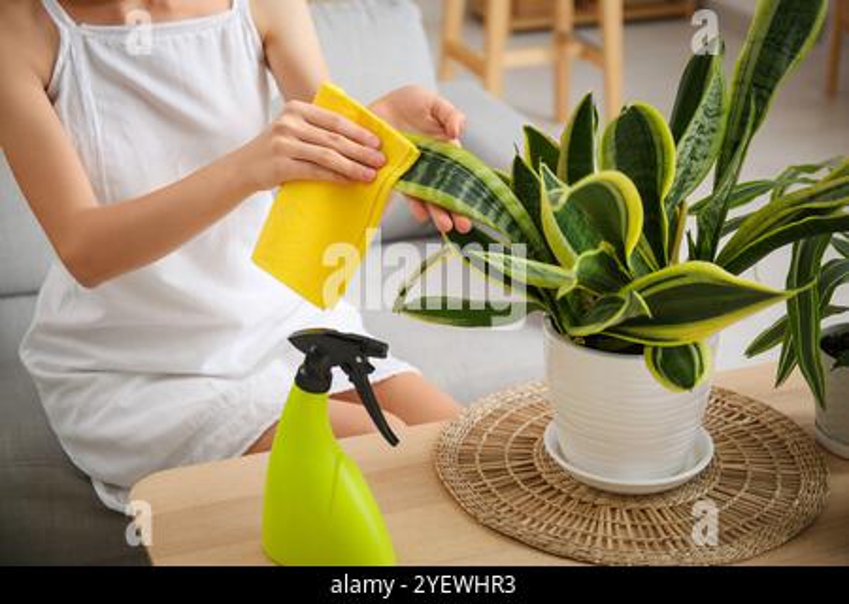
Is the white ceramic pot located at (619, 414) more than 7 cm wide, edge to edge?
yep
Give me the longest visible dimension of the yellow cleaning cloth. Answer in a sentence.
I'd put the yellow cleaning cloth at 19 cm.
Please, the length of the spray bottle cap? Tell me briefly.
Best guess, 13 cm.
In this image, is the variegated green leaf located at (693, 304) narrower than 10 cm?
yep
How broad is the green spray bottle? Tell me briefly.
12 cm or so.
Estimate how far from the lens the yellow cleaning cloth is. Answer in a sentence.
The depth is 201 cm.
Longest visible extent of the woven rattan placemat? Tell me briefly.
Probably 38 cm.
